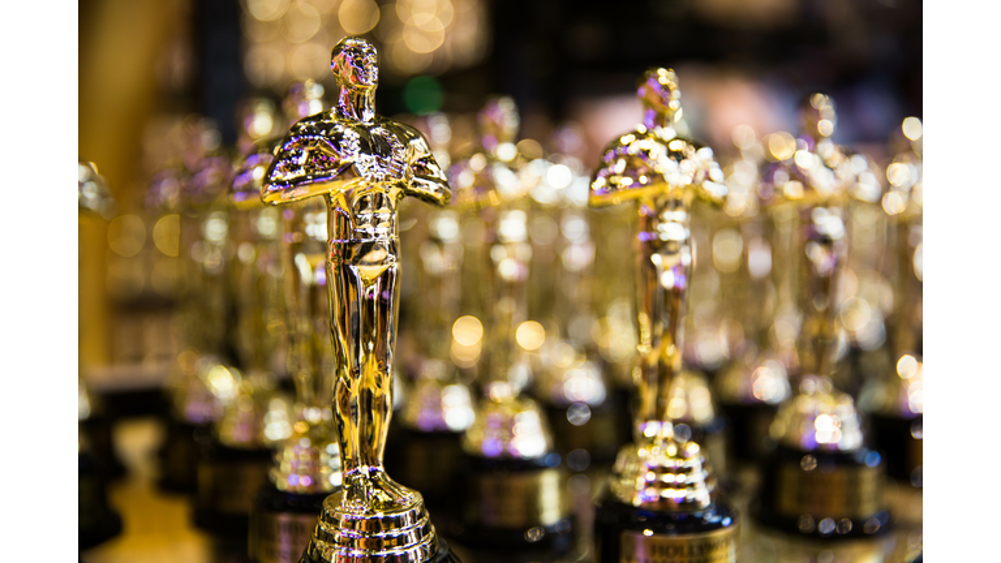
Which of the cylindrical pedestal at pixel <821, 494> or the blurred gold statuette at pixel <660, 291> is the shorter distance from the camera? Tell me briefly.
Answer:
The blurred gold statuette.
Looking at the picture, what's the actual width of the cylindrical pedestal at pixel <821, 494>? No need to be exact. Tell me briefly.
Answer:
2 in
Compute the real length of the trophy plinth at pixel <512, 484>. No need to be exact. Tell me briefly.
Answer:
Looks like 3 in.
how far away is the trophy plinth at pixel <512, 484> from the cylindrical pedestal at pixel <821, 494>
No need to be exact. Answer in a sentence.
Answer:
The distance is about 6 in.
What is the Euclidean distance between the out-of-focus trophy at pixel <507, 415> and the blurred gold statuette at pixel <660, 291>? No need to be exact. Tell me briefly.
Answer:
Estimated: 4 in.
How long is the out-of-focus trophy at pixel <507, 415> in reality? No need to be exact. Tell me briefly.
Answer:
Probably 9 in.
